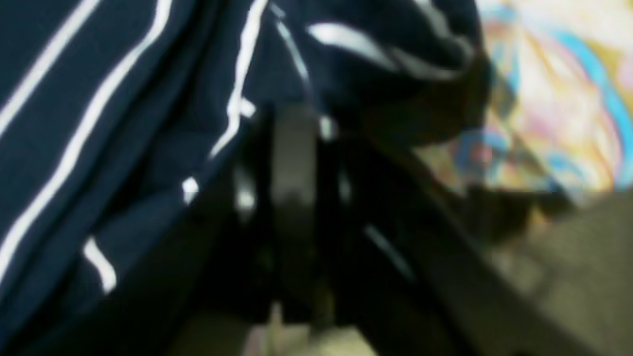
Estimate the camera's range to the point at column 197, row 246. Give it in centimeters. roughly 7.8 centimeters
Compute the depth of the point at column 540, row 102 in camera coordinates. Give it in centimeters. roughly 15.2 centimeters
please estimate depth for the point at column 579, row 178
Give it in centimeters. roughly 15.2 centimeters
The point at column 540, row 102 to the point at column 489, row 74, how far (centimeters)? roughly 1.7 centimeters
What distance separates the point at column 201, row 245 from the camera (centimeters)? roughly 7.8 centimeters
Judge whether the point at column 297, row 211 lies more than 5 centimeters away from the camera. yes
